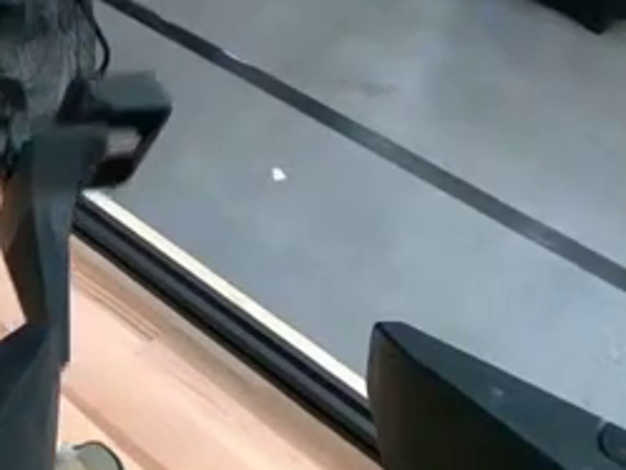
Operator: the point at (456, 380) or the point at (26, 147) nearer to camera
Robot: The point at (456, 380)
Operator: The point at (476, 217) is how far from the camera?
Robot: 2.028 meters
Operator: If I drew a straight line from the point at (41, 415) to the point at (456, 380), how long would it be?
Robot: 0.045 meters
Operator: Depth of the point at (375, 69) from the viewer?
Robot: 2.428 meters
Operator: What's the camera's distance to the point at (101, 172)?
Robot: 0.313 meters
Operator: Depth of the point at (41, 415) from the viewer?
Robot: 0.088 meters
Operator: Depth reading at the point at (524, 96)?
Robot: 2.440 meters
